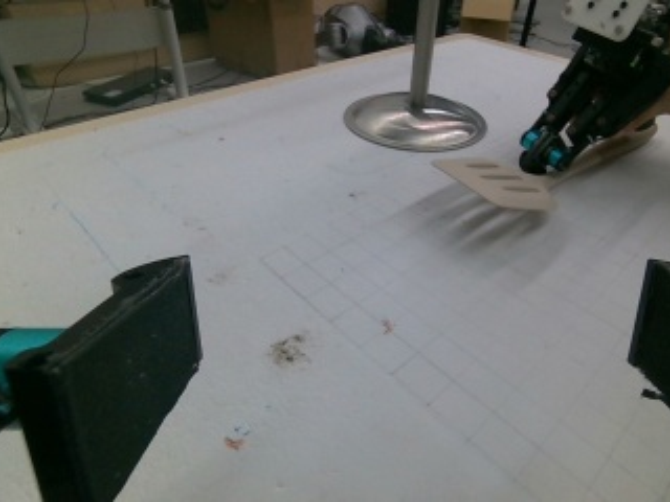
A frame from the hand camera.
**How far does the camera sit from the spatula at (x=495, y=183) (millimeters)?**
Roughly 327 millimeters

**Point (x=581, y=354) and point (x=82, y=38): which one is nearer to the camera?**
Point (x=581, y=354)

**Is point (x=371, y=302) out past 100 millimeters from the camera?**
Yes

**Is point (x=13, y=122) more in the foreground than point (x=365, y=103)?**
No

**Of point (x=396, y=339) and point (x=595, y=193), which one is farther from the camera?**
Point (x=595, y=193)

